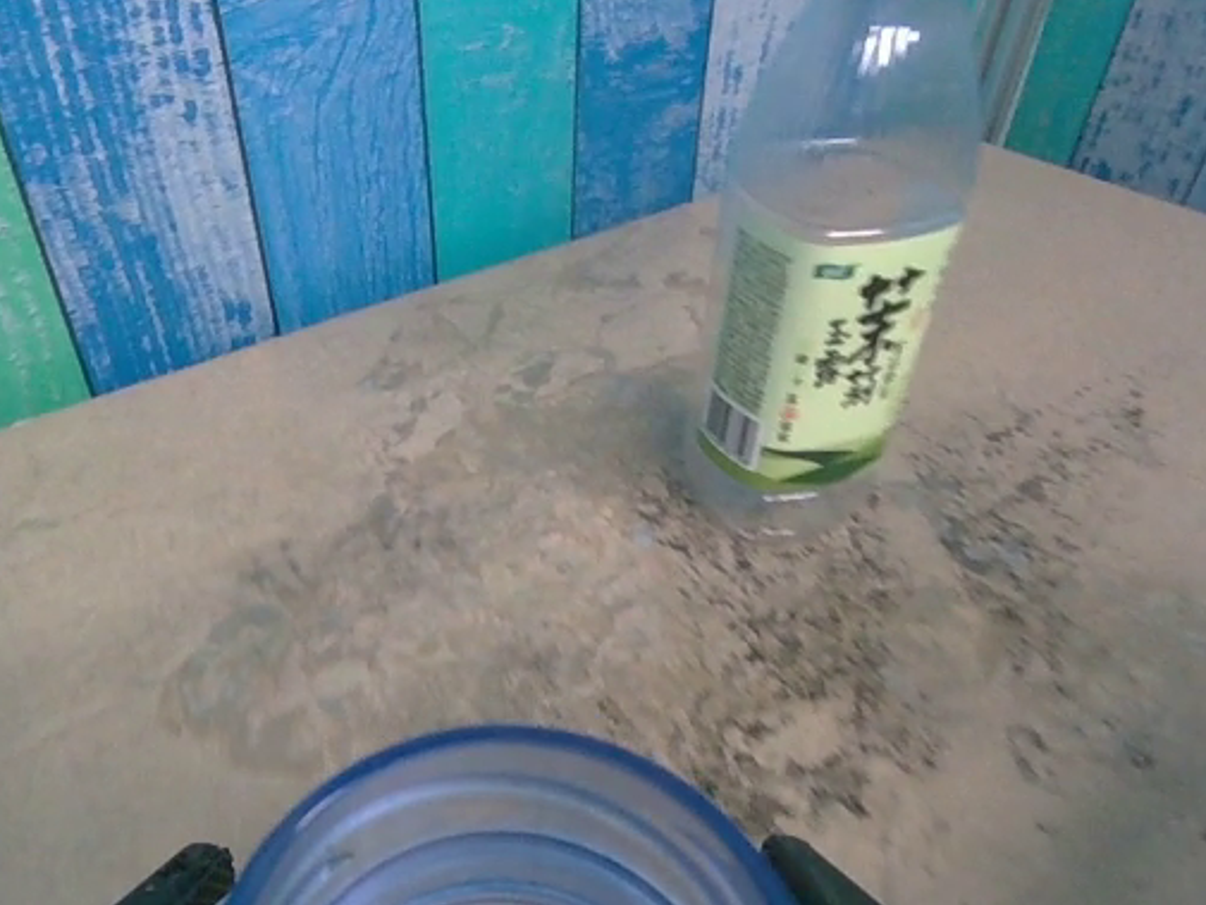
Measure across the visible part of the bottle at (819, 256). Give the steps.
Actual size ~ 6.5 cm
Opposite edges: (719, 242), (941, 274)
Size in the image = sqrt((941 - 719)**2 + (274 - 242)**2) = 224 px
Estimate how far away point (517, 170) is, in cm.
50.3
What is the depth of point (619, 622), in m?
0.31
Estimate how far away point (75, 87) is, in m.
0.36
